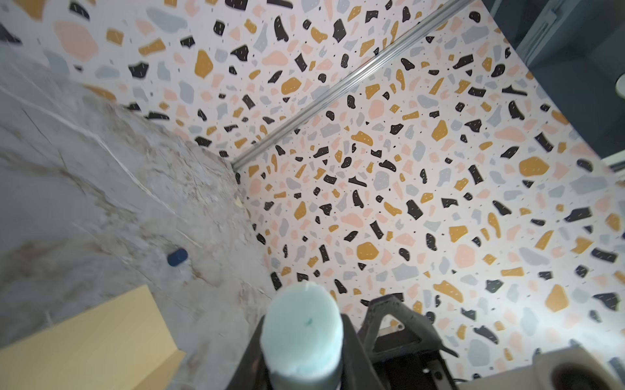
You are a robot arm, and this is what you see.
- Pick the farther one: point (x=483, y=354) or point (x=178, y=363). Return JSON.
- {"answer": "point (x=483, y=354)"}
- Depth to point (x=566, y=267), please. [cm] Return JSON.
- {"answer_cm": 53.9}
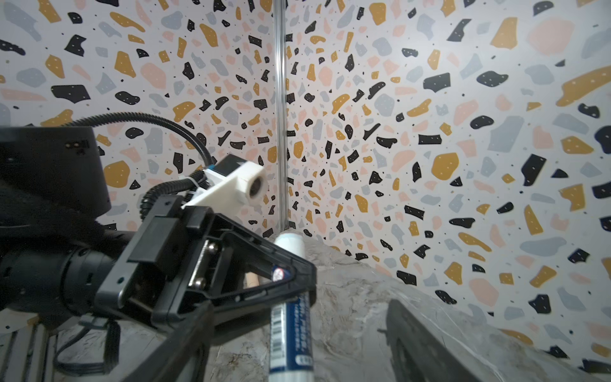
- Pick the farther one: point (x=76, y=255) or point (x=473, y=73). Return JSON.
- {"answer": "point (x=473, y=73)"}
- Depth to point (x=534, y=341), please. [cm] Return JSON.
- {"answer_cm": 46.3}
